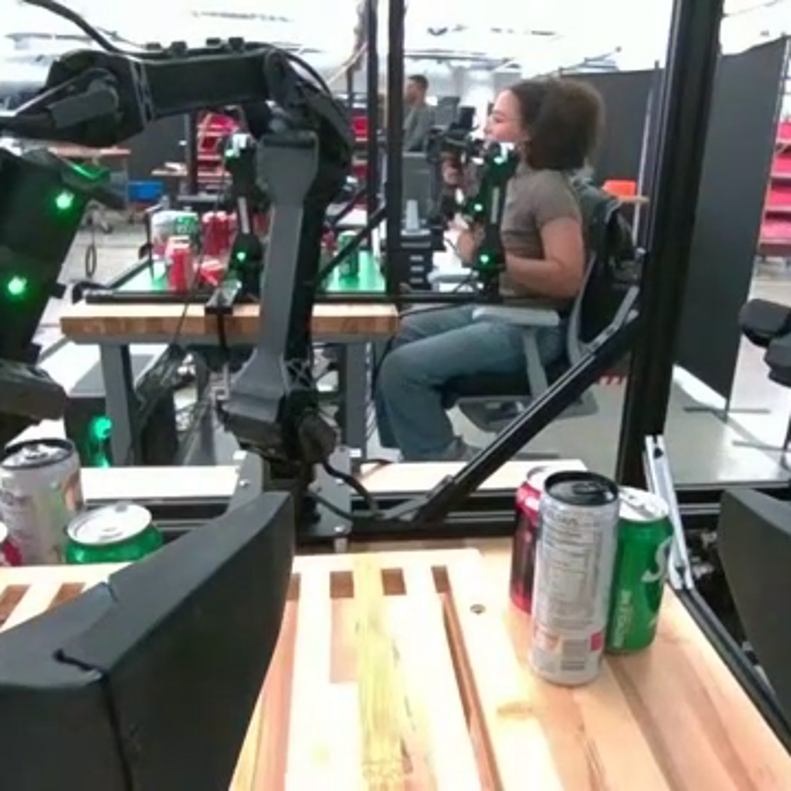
Roughly how long would you say the black-topped can at (578, 541) is?
164mm

Before I do anything, I need to know how wide the black-topped can at (578, 541) is.
56mm

Please tell me the depth of the black-topped can at (578, 541) as seen from the camera.
506mm

